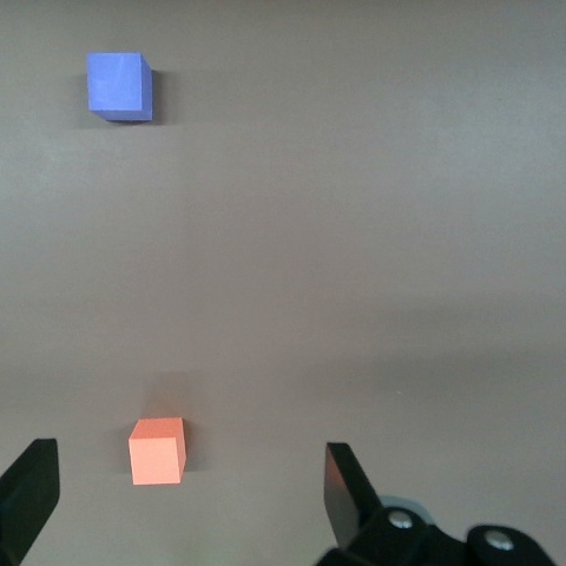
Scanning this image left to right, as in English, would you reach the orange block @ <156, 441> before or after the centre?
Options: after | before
before
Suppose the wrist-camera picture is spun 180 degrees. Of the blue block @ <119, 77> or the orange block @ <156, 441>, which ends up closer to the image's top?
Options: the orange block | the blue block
the orange block
